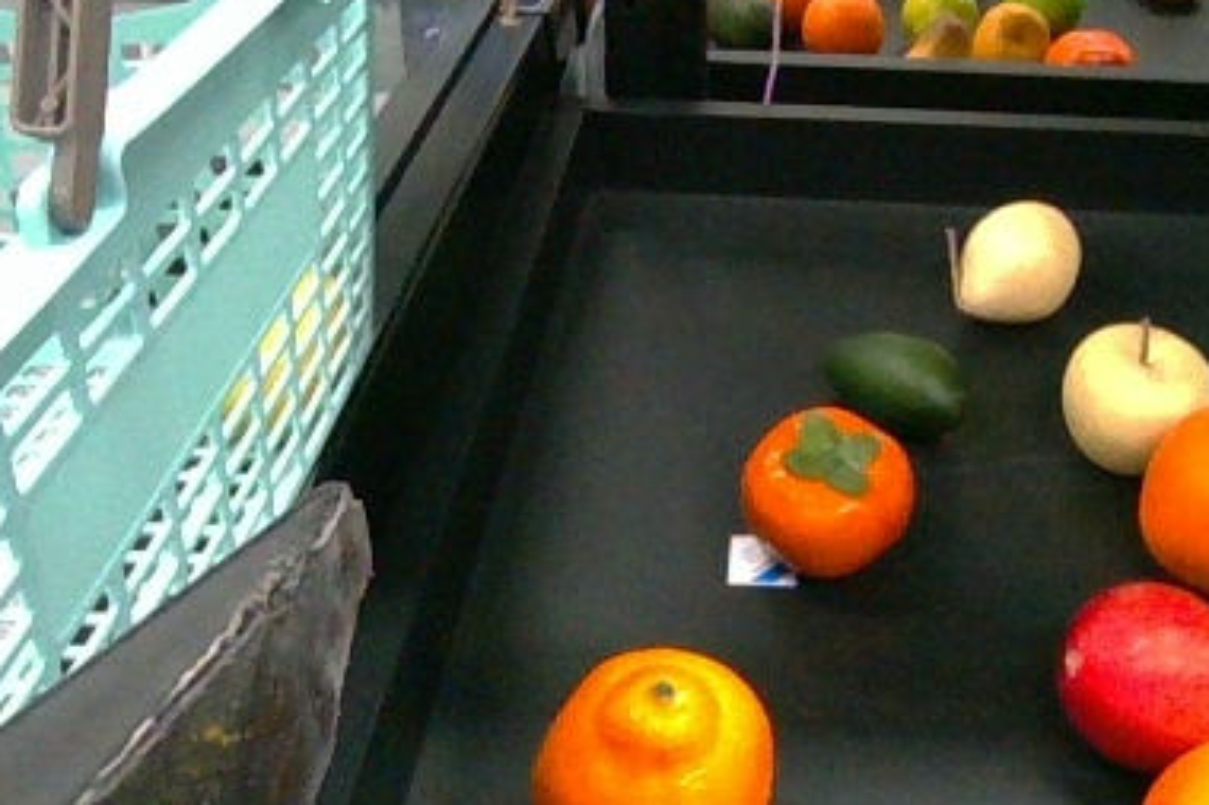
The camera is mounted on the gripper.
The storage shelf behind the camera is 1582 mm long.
Prompt: Say the depth of the orange persimmon near (x=828, y=491). Report lengths in centimeters. Roughly is fine.
Response: 62 cm

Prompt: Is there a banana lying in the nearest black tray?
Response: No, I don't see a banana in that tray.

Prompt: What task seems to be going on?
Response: A gripper seems to be picking fruit from a black tray, perhaps to put in a basket.

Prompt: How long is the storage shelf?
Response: 1582 mm

Prompt: What's the actual width across the orange persimmon near (x=828, y=491)? Report lengths in centimeters. Roughly is fine.
Response: 8 cm

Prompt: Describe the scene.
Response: A black tray holds several spaced-out fruits in orange, red, pale yellow and dark green. A light teal plastic basket with a slotted side stands on the left, with a dark gripper finger in front of it. More fruit sits in another black display at the top.

